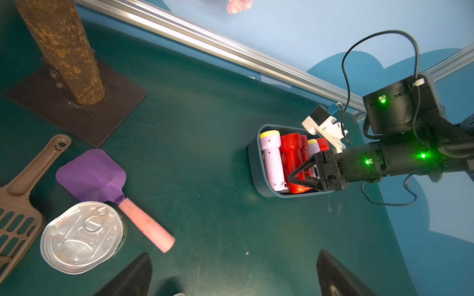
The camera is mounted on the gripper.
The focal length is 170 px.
Prompt: Straight-line check: does the tin can seen at (83, 237) lie within 29 cm of the fingertips? Reply YES or NO.
Response: YES

Prompt: As seen in the picture, which way should the gripper move horizontally to make room between itself and the pink handle seen at (152, 229)?
Response: right

